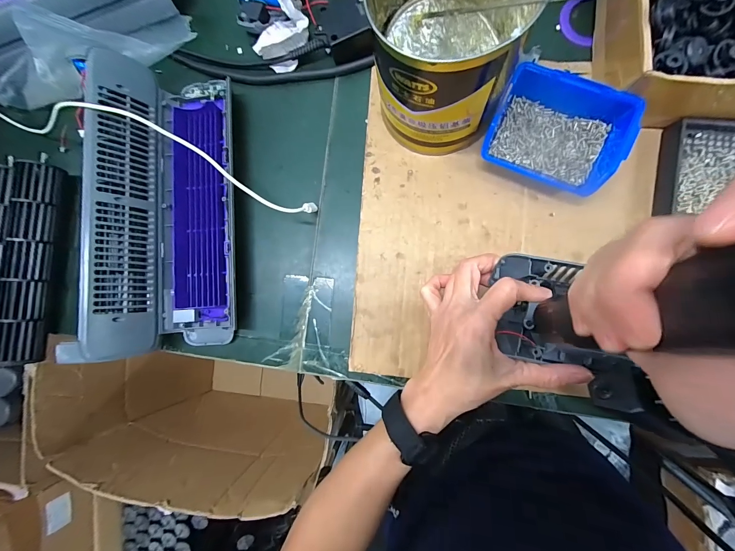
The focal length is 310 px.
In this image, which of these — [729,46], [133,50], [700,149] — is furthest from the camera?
[133,50]

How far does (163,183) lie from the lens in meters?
0.332

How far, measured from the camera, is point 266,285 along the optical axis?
0.340 metres

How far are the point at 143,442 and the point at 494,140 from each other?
879 millimetres

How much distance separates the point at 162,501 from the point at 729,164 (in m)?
0.863

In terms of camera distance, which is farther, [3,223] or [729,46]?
[3,223]

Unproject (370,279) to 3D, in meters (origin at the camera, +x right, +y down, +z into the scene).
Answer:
(0.003, 0.004, 0.321)

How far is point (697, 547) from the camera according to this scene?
1.462 feet

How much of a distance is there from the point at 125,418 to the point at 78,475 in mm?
161

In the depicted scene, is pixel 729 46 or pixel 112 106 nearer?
pixel 729 46

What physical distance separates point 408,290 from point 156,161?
300mm

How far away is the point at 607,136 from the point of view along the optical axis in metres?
0.282

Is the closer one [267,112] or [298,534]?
[298,534]

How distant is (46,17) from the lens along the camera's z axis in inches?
10.84

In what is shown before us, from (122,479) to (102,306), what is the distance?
503 millimetres

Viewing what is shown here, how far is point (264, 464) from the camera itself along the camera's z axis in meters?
0.649

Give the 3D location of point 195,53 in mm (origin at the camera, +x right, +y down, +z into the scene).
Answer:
(-201, -259, 362)

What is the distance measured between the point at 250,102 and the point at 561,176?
34.3cm

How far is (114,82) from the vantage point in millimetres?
306

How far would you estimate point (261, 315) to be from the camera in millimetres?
338

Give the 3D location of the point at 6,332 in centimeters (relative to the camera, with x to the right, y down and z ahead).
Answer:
(-38.9, 6.1, 33.3)

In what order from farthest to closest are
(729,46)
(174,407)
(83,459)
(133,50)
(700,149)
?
(174,407), (83,459), (133,50), (700,149), (729,46)

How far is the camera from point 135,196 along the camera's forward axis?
31.1 centimetres
